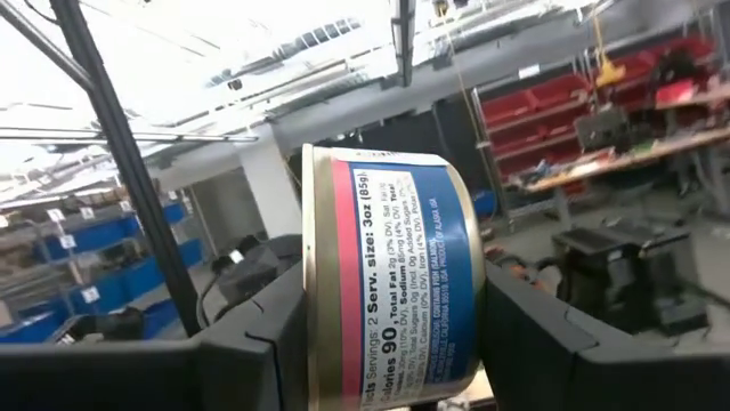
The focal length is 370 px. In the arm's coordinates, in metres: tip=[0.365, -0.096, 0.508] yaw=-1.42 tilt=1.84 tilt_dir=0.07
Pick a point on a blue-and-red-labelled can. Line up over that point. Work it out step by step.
Blue-and-red-labelled can: pixel (394, 260)
Where the gripper would land: (401, 270)
Offset right in the picture: about -0.001 m
Offset up in the picture: about -0.024 m, ignoring height (the point only appears above the landing spot because of the viewpoint)
Picture right, in the arm's axes = (cos(yaw), sin(yaw)) = (cos(-1.42), sin(-1.42)) = (0.150, -0.989)
Picture up, in the arm's axes = (-sin(yaw), cos(yaw)) = (0.989, 0.150)
Move = offset right * picture right + offset up * picture up = -0.001 * (0.150, -0.989) + (-0.024) * (0.989, 0.150) = (-0.024, -0.003) m
Target = tip + move = (0.365, -0.096) + (-0.024, -0.003) = (0.341, -0.099) m
Length of the move = sqrt((-0.024)^2 + (-0.003)^2) = 0.024 m
Lined up before the move (within 0.02 m)? 0.024 >= 0.02, so no
